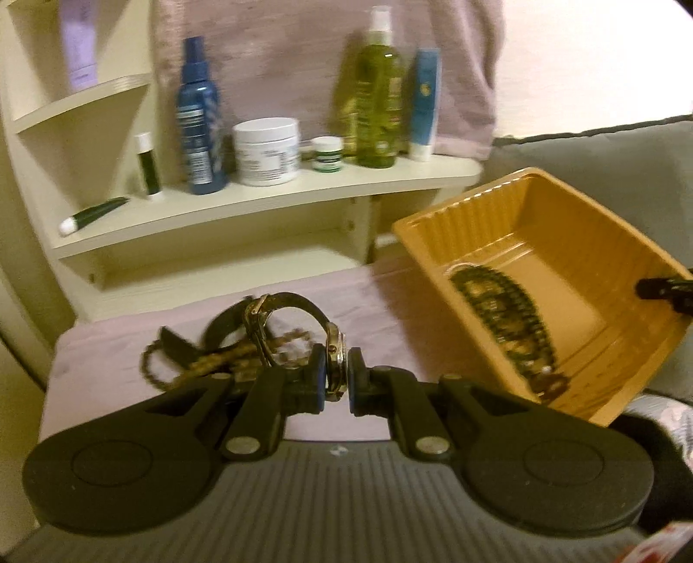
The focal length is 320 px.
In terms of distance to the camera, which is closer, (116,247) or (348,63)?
(348,63)

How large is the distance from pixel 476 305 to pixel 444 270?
2.54 inches

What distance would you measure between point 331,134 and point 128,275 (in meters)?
0.296

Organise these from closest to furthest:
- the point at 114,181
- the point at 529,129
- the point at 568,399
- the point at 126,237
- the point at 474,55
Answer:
the point at 568,399, the point at 126,237, the point at 114,181, the point at 474,55, the point at 529,129

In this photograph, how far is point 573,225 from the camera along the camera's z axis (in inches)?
11.07

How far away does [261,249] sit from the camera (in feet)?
1.253

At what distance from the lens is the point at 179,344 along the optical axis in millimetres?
224

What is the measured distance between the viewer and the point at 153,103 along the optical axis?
0.830 ft

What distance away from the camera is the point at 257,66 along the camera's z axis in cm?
25.9

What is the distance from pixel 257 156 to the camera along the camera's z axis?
0.270m

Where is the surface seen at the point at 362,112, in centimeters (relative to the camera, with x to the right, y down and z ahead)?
(2.5, -16.7, 29.9)

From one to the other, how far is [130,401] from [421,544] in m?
0.253

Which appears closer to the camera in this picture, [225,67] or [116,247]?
[225,67]

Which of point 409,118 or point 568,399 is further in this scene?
point 409,118

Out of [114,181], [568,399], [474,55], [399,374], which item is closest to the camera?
[399,374]

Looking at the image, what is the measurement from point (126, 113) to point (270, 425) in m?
0.338

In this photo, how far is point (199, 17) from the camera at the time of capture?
210 millimetres

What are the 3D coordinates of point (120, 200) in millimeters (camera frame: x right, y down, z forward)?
(-227, -79, 274)

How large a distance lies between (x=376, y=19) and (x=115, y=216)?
12.64 inches

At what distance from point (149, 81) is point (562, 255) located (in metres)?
0.476

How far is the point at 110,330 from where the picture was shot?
0.260m

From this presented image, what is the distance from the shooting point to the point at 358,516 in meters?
0.041

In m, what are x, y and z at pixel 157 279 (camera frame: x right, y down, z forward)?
(-0.211, 0.004, 0.336)
